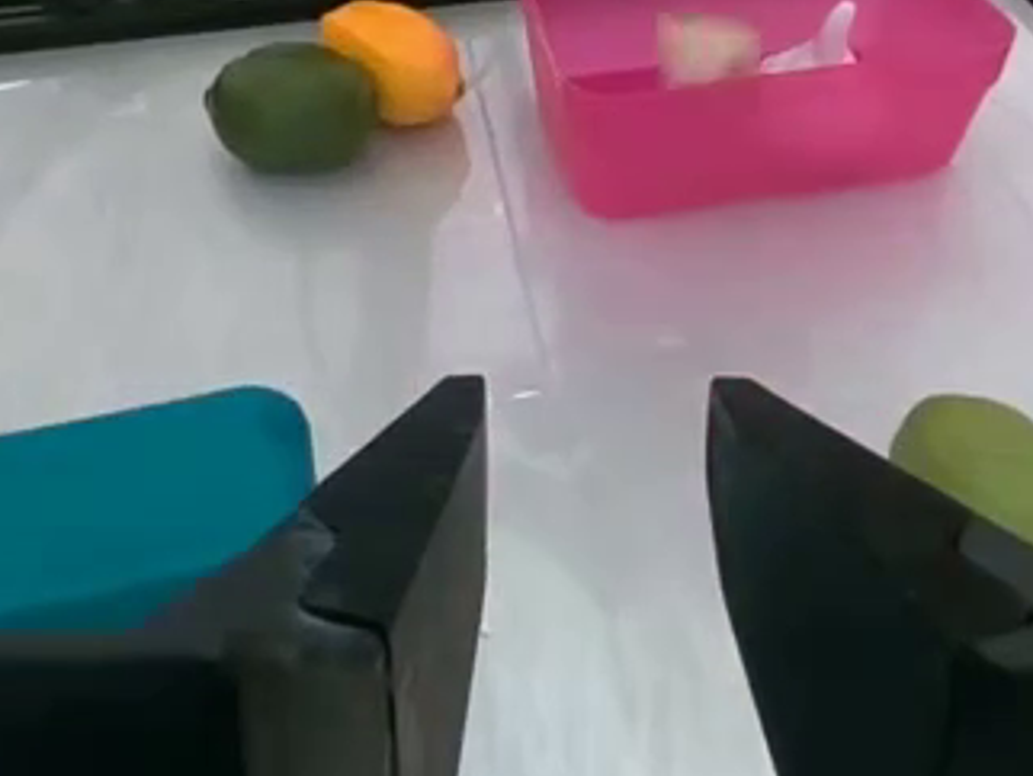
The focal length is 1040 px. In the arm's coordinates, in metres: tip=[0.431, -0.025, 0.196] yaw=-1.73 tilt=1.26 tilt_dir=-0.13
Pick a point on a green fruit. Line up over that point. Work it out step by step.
Green fruit: at (970, 444)
Going straight down, the gripper lands: below the picture
Gap right in the picture ≈ 0.108 m
Gap up in the picture ≈ 0.122 m
Picture right, in the arm's axes = (cos(yaw), sin(yaw)) = (cos(-1.73), sin(-1.73)) = (-0.159, -0.987)
Picture up, in the arm's axes = (-sin(yaw), cos(yaw)) = (0.987, -0.159)
Move = gap right × picture right + gap up × picture up = 0.108 × (-0.159, -0.987) + 0.122 × (0.987, -0.159) = (0.103, -0.126) m
Target = tip + move = (0.431, -0.025) + (0.103, -0.126) = (0.534, -0.151) m
Distance to move = √(0.103² + (-0.126)²) = 0.163 m
Lined up before moving (within 0.02 m)? 0.163 ≥ 0.02, so no
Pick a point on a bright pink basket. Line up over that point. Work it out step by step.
Bright pink basket: at (665, 149)
Going straight down, the gripper lands: below the picture
Gap right in the picture ≈ 0.037 m
Gap up in the picture ≈ 0.268 m
Picture right, in the arm's axes = (cos(yaw), sin(yaw)) = (cos(-1.73), sin(-1.73)) = (-0.159, -0.987)
Picture up, in the arm's axes = (-sin(yaw), cos(yaw)) = (0.987, -0.159)
Move = gap right × picture right + gap up × picture up = 0.037 × (-0.159, -0.987) + 0.268 × (0.987, -0.159) = (0.259, -0.079) m
Target = tip + move = (0.431, -0.025) + (0.259, -0.079) = (0.690, -0.104) m
Distance to move = √(0.259² + (-0.079)²) = 0.271 m
Lined up before moving (within 0.02 m)? 0.271 ≥ 0.02, so no
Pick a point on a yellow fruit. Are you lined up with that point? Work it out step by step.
Yellow fruit: at (386, 36)
Going straight down, the gripper lands: below the picture
Gap right in the picture ≈ -0.078 m
Gap up in the picture ≈ 0.341 m
Picture right, in the arm's axes = (cos(yaw), sin(yaw)) = (cos(-1.73), sin(-1.73)) = (-0.159, -0.987)
Picture up, in the arm's axes = (-sin(yaw), cos(yaw)) = (0.987, -0.159)
Move = gap right × picture right + gap up × picture up = -0.078 × (-0.159, -0.987) + 0.341 × (0.987, -0.159) = (0.349, 0.023) m
Target = tip + move = (0.431, -0.025) + (0.349, 0.023) = (0.780, -0.002) m
Distance to move = √(0.349² + 0.023²) = 0.350 m
Lined up (within 0.02 m)? 0.350 ≥ 0.02, so no
